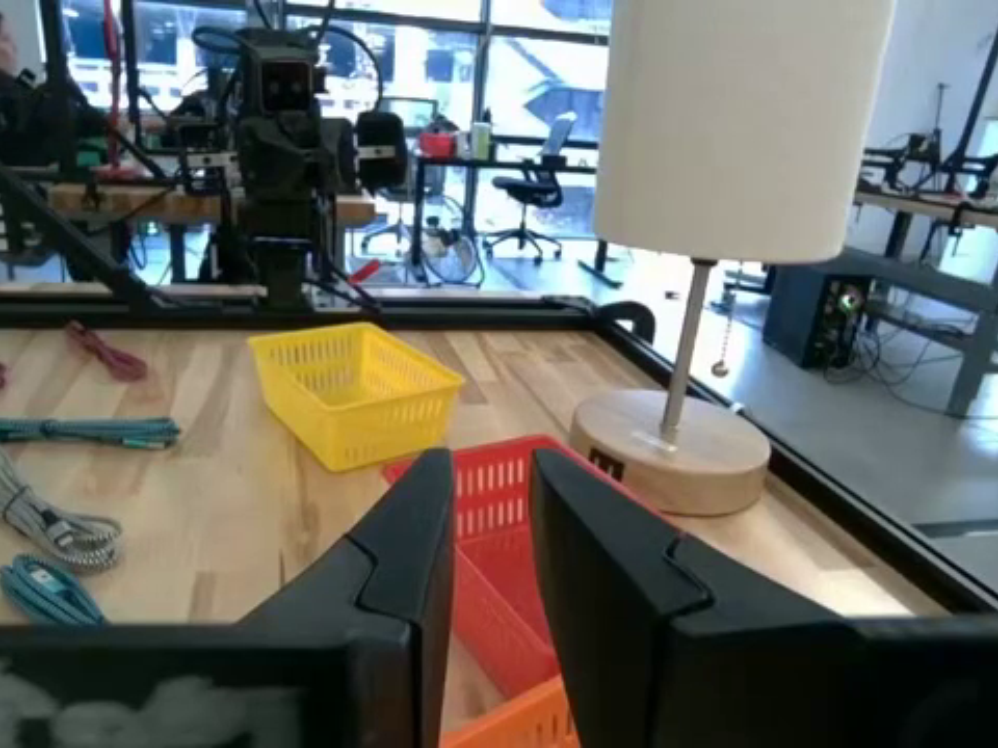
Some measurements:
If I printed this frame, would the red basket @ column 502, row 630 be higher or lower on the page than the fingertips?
In the frame, the red basket @ column 502, row 630 appears lower than the fingertips.
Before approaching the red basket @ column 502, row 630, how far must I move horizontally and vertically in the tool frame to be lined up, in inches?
It's 0.6 inches to the right and 5.6 inches down.
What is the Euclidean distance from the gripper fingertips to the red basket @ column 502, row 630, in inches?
My estimate: 7.5 inches.
